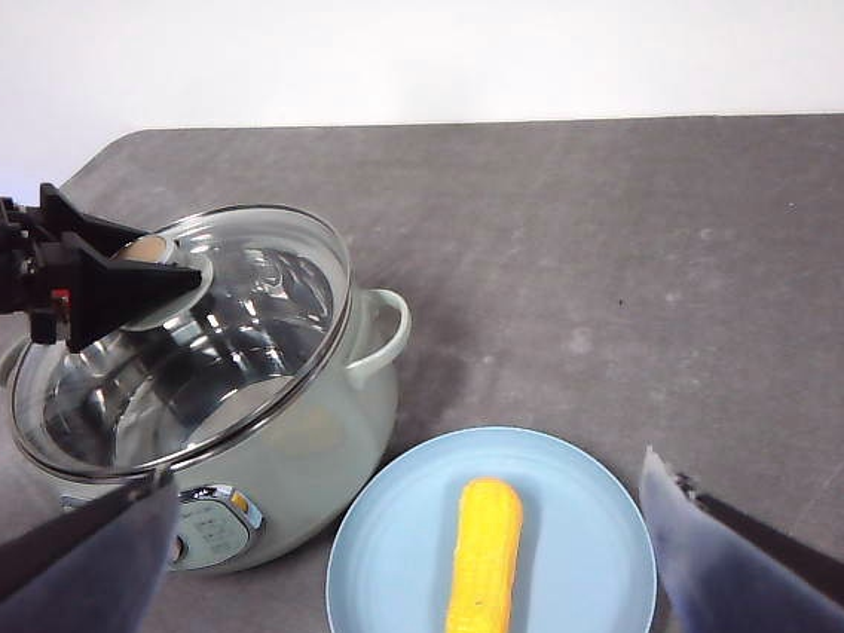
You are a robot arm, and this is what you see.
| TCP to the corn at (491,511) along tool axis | 234 mm |
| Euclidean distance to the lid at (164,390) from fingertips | 445 mm |
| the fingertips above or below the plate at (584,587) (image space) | above |
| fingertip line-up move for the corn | right by 47 mm / down by 167 mm |
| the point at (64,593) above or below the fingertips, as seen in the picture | below |
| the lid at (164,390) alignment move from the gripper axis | left by 199 mm / down by 146 mm |
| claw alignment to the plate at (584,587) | right by 102 mm / down by 205 mm |
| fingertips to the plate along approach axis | 211 mm |
